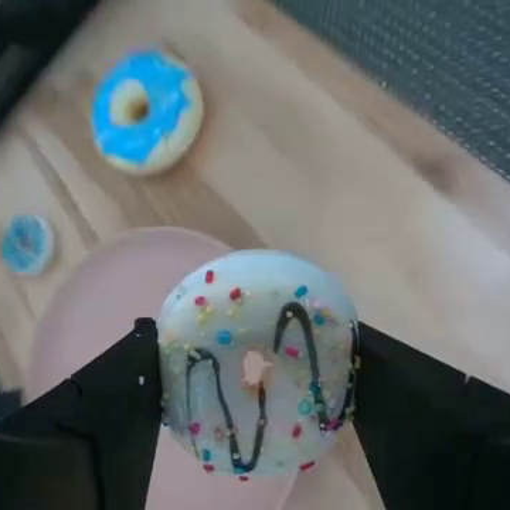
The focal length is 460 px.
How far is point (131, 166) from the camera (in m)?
0.291
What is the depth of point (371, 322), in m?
0.239
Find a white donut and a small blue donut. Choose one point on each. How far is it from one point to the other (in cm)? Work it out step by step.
White donut: at (258, 374), depth: about 9.1 cm
Small blue donut: at (148, 106), depth: about 28.9 cm
Difference in the image plane: about 12.8 cm
Depth difference = 28.9 - 9.1 = 19.8 cm
Distance = sqrt(difference in the image plane^2 + depth difference^2) = sqrt(12.8^2 + 19.8^2) = 23.6 cm
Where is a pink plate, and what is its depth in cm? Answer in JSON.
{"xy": [114, 291], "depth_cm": 29.5}
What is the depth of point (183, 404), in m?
0.093
